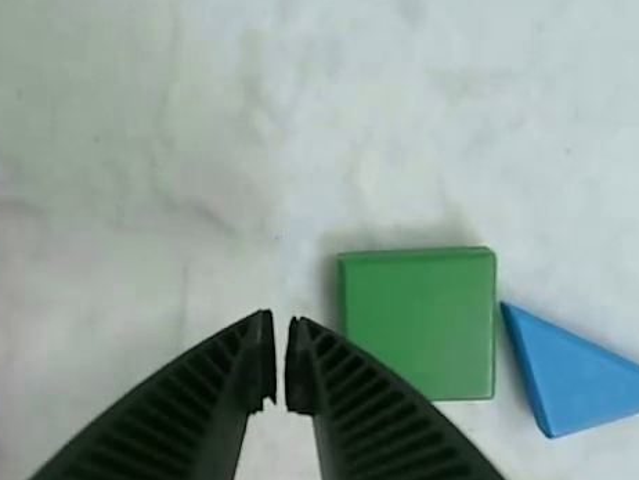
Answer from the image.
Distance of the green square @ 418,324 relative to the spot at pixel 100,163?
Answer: approximately 82 mm
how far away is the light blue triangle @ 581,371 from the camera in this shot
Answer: approximately 149 mm
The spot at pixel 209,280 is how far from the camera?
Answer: approximately 150 mm
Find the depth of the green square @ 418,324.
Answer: approximately 143 mm
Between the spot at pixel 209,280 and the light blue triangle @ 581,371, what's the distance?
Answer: approximately 91 mm
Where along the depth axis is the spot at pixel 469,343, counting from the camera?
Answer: approximately 144 mm
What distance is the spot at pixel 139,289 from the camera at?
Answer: approximately 150 mm
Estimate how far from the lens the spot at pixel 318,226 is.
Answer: approximately 147 mm
